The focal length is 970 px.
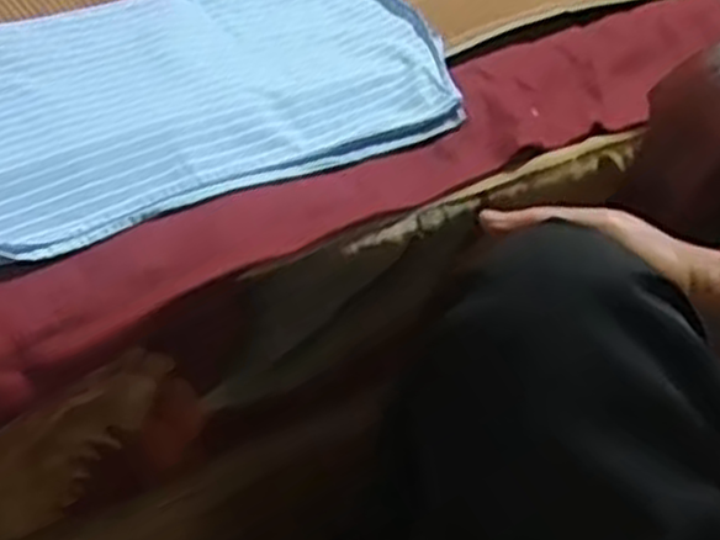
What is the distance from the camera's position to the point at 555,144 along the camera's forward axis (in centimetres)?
72.5

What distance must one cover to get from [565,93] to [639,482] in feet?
1.294

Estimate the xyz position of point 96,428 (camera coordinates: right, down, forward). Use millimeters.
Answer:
(-163, 98, 581)

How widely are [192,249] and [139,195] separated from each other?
5.0 centimetres

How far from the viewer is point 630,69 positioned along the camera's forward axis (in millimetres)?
795

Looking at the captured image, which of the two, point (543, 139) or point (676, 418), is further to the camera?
point (543, 139)

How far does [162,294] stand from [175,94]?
0.176m

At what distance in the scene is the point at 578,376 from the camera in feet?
1.482

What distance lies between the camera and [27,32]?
2.231 ft

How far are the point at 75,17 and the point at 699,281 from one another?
0.468 m

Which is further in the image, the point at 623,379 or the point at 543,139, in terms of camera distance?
the point at 543,139

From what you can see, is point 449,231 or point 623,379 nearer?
point 623,379

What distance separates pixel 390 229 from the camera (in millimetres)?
644

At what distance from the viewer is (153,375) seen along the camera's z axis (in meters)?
0.587

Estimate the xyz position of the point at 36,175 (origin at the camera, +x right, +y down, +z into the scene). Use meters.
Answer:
(-0.196, -0.057, 0.562)

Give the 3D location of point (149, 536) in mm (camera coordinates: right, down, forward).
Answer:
(-151, 192, 678)

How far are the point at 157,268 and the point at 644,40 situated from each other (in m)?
0.479

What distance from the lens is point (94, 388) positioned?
56.3 centimetres

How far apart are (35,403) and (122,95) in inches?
9.01

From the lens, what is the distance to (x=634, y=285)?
1.523 ft

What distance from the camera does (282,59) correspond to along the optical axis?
2.349 feet
